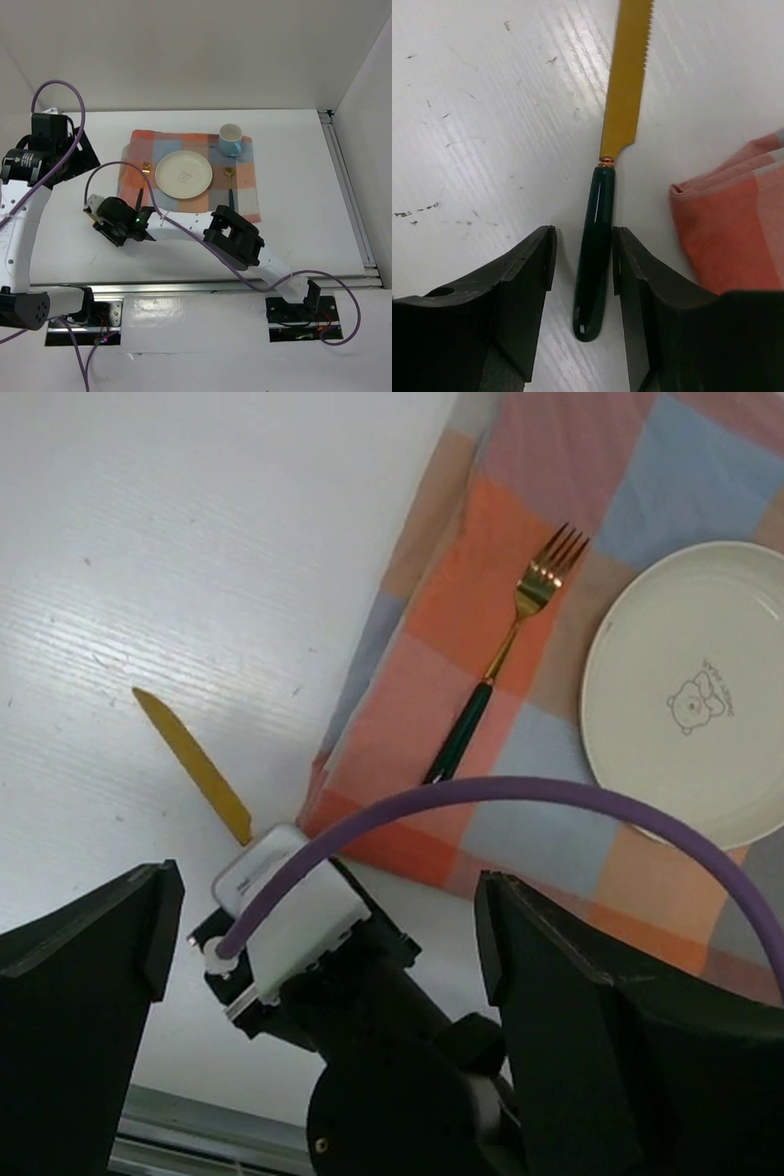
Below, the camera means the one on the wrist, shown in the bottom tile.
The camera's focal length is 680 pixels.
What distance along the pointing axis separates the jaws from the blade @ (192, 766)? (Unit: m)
0.196 meters

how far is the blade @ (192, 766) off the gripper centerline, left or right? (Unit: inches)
left 3.6 inches

